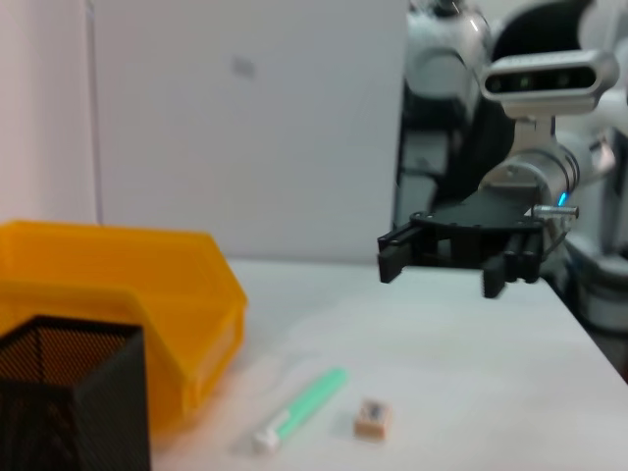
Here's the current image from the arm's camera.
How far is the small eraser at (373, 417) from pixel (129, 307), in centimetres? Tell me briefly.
A string stretched from the small eraser at (373, 417) to pixel (129, 307) would measure 18.9 centimetres.

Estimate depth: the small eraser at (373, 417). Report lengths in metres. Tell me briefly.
In camera coordinates, the small eraser at (373, 417) has a depth of 0.433 metres.

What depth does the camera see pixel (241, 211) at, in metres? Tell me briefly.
Measured from the camera, pixel (241, 211) is 0.815 metres away.

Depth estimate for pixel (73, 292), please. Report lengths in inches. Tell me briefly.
The camera sees pixel (73, 292) at a depth of 15.1 inches.

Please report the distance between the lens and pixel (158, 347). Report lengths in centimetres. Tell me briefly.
In this image, the depth of pixel (158, 347) is roughly 38.2 centimetres.

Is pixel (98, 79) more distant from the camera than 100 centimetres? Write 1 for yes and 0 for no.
0

